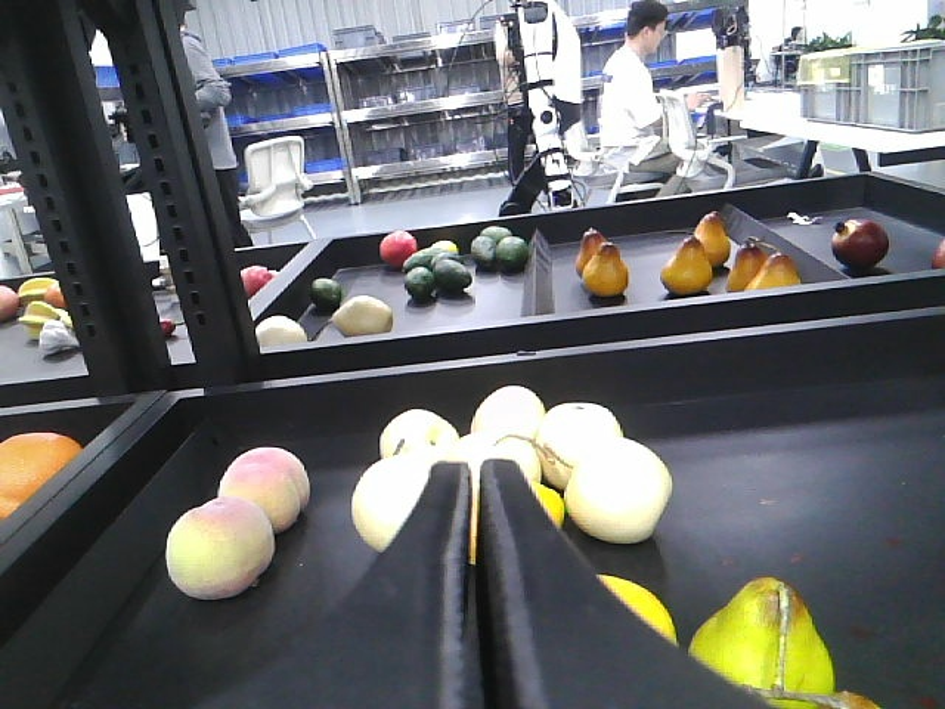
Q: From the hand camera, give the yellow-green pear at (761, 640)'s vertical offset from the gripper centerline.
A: down 0.217 meters
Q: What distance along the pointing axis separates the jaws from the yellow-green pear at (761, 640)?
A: roughly 0.197 meters
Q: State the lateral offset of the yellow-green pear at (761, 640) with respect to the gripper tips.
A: right 0.154 meters
